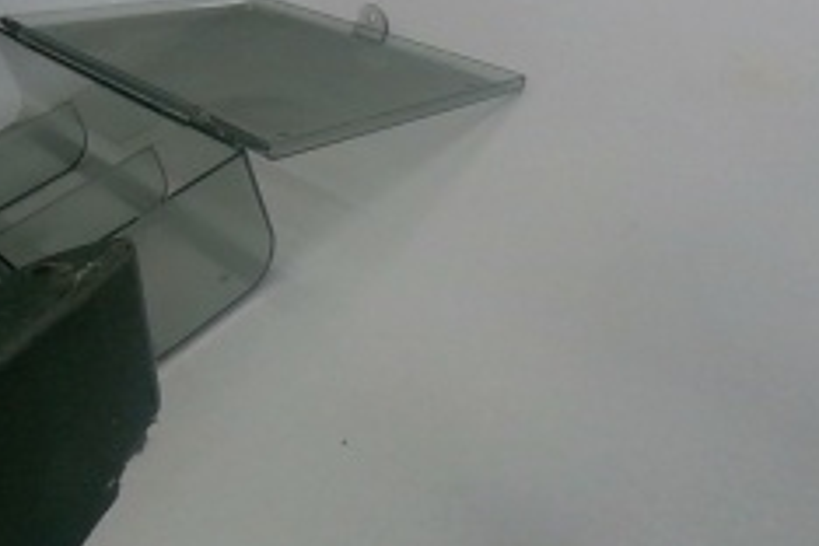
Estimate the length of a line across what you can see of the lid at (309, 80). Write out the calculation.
True span ≈ 16.5 cm
Endpoints: (43, 50), (485, 100)
Span in pixels = √((485 − 43)² + (100 − 50)²) = 445 px
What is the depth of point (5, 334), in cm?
6.8
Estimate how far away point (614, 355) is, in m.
0.200
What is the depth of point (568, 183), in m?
0.254
